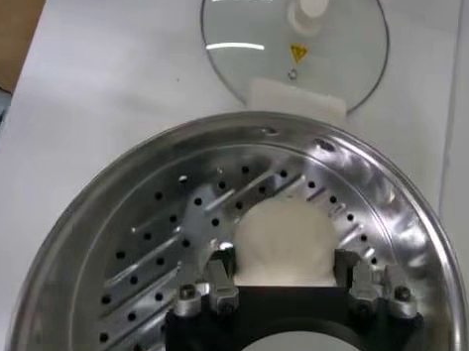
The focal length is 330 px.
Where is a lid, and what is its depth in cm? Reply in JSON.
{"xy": [294, 35], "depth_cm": 48.6}
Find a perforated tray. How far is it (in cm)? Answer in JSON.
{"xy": [161, 263], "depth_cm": 26.6}
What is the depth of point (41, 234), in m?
0.389
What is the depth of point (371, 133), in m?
0.490
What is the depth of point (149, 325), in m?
0.257
